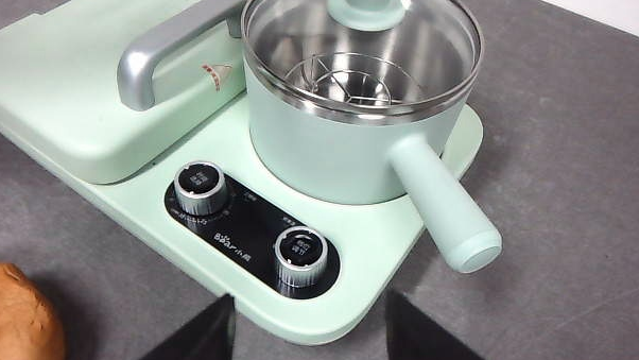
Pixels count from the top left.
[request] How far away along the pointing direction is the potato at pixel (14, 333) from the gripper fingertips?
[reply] Close to 5.0 inches.
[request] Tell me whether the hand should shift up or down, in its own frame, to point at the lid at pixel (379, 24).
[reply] You'd move up.
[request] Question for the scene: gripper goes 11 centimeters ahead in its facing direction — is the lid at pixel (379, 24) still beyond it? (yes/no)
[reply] yes
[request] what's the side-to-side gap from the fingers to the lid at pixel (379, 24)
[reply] Estimate: 1.6 inches right.
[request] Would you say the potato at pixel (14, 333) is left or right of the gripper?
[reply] The potato at pixel (14, 333)? left.
